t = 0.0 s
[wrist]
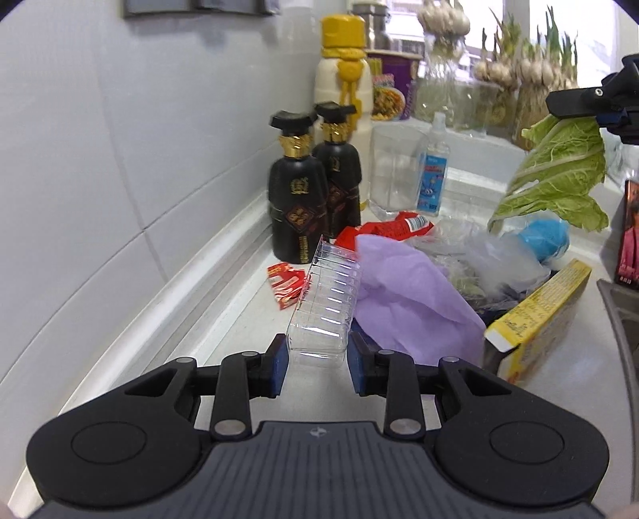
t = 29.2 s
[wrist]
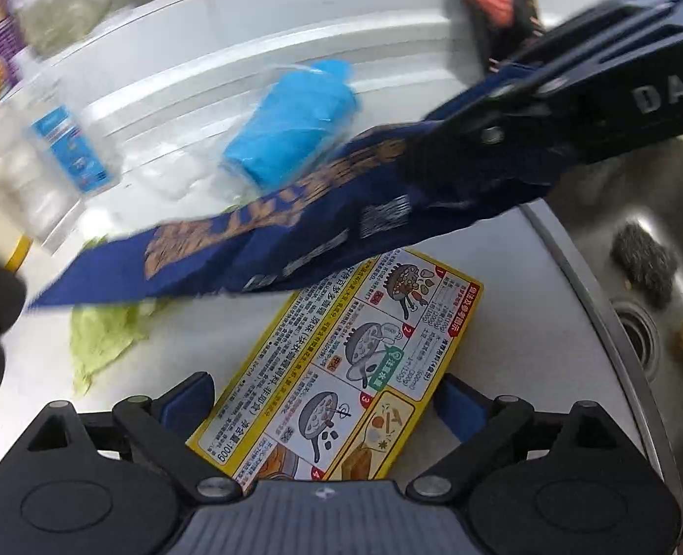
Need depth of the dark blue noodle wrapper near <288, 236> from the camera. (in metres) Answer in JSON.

{"answer_m": 0.099}

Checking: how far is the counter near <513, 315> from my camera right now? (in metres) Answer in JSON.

{"answer_m": 0.156}

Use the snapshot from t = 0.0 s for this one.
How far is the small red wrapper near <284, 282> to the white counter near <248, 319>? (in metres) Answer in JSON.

{"answer_m": 0.050}

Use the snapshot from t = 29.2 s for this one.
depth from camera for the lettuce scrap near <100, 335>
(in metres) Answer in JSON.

{"answer_m": 0.154}

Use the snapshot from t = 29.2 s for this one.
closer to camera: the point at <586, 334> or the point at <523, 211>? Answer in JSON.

{"answer": "point at <586, 334>"}

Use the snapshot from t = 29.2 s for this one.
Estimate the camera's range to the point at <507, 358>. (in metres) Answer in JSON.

{"answer_m": 0.146}

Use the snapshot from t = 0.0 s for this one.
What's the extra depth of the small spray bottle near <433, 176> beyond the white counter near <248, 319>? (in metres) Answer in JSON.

{"answer_m": 0.087}

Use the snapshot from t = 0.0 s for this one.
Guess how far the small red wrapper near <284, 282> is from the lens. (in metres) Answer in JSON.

{"answer_m": 0.262}

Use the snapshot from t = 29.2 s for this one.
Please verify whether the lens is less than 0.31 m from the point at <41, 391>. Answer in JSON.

{"answer": true}

